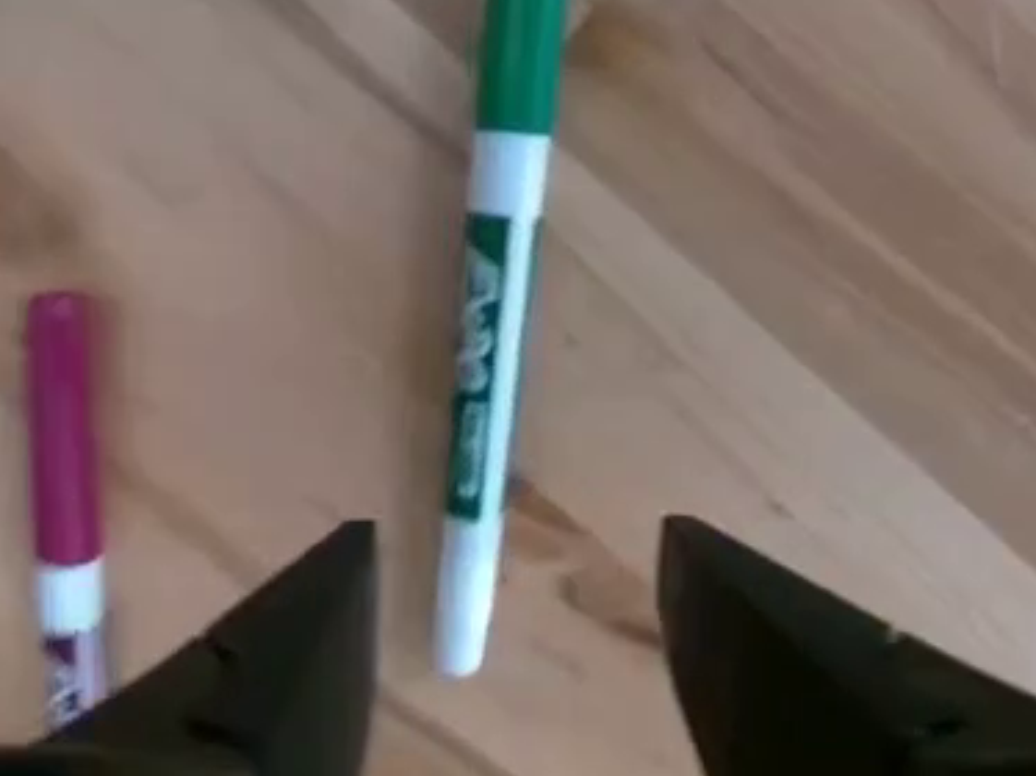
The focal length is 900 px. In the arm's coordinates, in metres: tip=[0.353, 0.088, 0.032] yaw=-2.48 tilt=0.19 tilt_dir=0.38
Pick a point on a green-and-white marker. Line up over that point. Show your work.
Green-and-white marker: at (483, 400)
Where the gripper would land: (553, 436)
Offset right in the image ≈ -0.010 m
Offset up in the image ≈ 0.008 m
Image right, in the arm's axes = (cos(yaw), sin(yaw)) = (cos(-2.48), sin(-2.48)) = (-0.789, -0.614)
Image up, in the arm's axes = (-sin(yaw), cos(yaw)) = (0.614, -0.789)
Move = offset right × image right + offset up × image up = -0.010 × (-0.789, -0.614) + 0.008 × (0.614, -0.789) = (0.013, 0.000) m
Goal = tip + move = (0.353, 0.088) + (0.013, 0.000) = (0.366, 0.088) m
Length of the move = √(0.013² + 0.000²) = 0.013 m
Lined up before the move (within 0.02 m)? 0.013 < 0.02, so yes
